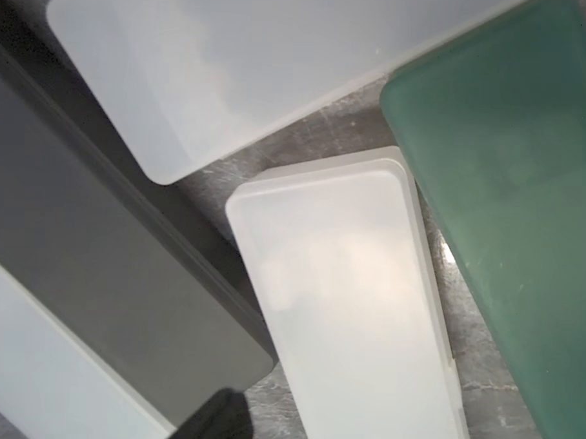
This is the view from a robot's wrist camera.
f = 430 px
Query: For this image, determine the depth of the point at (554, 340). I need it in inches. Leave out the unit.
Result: 5.8
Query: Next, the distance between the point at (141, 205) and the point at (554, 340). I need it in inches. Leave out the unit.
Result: 6.5
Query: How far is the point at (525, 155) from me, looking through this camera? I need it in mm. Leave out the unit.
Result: 125
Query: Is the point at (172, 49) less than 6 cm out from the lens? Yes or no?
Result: No.
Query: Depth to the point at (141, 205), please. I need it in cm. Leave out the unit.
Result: 18.9
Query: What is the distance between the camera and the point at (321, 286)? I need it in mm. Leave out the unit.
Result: 173
